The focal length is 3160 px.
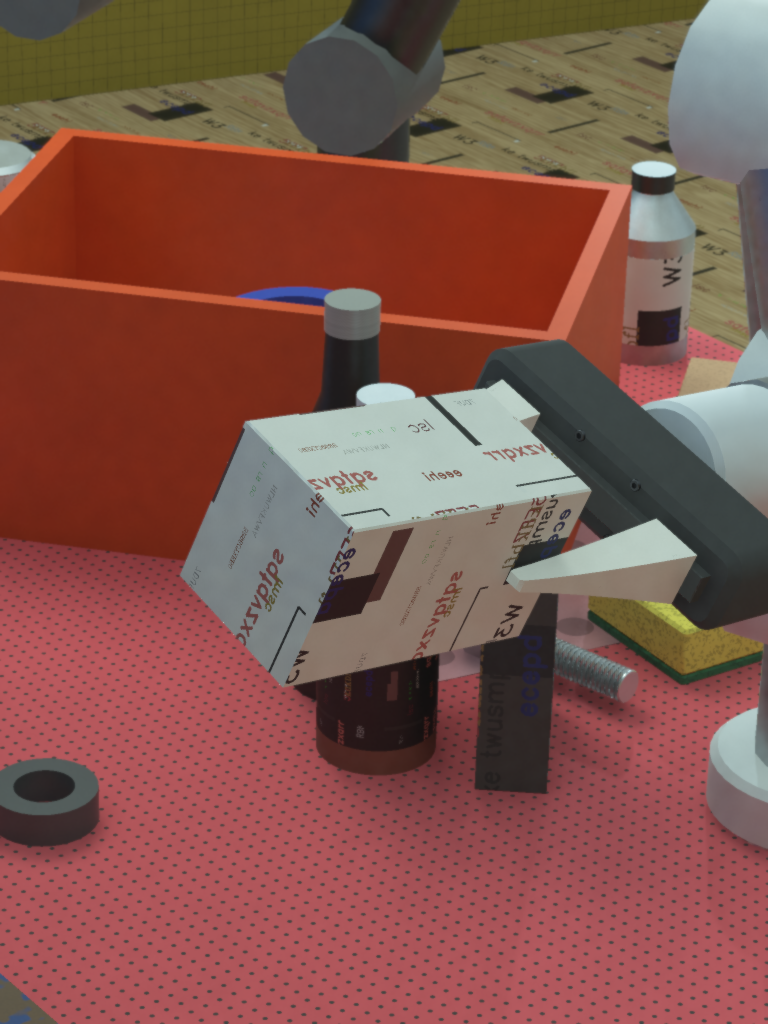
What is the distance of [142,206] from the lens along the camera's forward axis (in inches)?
82.09

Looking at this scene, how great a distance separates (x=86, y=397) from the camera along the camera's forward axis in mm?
1872

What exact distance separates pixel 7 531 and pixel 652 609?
40.5cm

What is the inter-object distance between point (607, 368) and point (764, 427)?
669 millimetres

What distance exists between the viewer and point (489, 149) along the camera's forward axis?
467.0 cm

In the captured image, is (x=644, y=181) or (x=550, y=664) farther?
(x=644, y=181)

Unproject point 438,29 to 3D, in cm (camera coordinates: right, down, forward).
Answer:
(3.9, -34.7, 227.5)

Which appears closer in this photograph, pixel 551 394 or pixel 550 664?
pixel 551 394

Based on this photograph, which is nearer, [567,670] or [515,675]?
[515,675]

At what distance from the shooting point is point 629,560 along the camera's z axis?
1.25 meters

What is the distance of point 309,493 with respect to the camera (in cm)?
114.6

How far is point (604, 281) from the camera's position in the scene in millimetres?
1936

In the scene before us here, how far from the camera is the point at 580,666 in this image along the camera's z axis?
5.778 feet

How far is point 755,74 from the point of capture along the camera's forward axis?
1387 mm

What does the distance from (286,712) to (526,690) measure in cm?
16.2

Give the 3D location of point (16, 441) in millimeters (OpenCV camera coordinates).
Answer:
(-220, -42, 1896)

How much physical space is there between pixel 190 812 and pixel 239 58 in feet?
11.12
